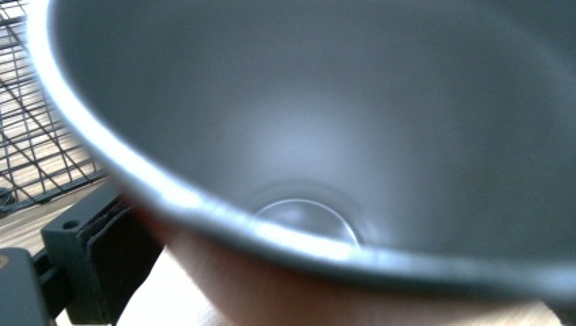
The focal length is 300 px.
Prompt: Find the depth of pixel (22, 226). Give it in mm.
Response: about 152 mm

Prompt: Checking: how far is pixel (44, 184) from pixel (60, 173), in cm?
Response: about 0.9 cm

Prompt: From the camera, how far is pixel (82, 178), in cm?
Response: about 16.5 cm

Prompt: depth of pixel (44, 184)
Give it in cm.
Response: about 16.5 cm

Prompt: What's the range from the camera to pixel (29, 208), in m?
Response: about 0.157 m

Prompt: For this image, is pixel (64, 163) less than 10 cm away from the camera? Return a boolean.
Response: false

